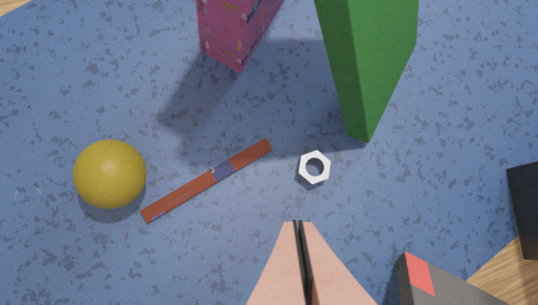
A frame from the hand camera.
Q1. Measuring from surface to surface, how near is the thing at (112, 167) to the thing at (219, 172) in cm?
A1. Approx. 1.0 cm

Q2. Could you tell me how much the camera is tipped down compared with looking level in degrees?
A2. Approx. 77 degrees

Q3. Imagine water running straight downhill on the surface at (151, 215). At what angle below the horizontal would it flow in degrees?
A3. Approx. 1 degree

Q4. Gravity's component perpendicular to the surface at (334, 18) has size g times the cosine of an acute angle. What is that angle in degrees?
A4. Approx. 90 degrees

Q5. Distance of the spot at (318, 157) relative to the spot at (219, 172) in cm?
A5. Approx. 6.4 cm

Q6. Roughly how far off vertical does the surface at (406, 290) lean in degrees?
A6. Approx. 0 degrees

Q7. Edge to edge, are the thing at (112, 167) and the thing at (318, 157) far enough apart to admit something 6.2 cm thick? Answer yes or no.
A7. Yes

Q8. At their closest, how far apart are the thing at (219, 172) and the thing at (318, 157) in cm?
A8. Approx. 1.8 cm

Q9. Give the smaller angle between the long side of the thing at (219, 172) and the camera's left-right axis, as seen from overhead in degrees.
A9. Approx. 32 degrees

